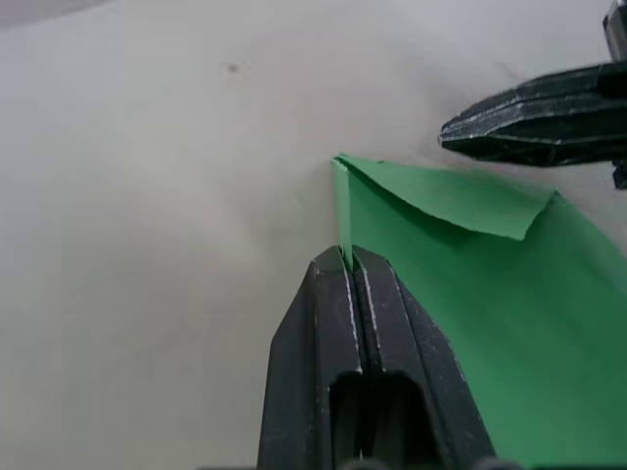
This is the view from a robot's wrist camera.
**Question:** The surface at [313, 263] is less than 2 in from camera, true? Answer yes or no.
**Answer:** No.

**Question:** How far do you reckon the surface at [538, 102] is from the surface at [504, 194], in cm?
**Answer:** 3.7 cm.

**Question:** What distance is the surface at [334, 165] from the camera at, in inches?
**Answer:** 5.9 in.

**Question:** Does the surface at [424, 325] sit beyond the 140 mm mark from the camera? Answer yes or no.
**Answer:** No.

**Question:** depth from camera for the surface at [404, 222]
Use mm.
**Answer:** 135 mm.

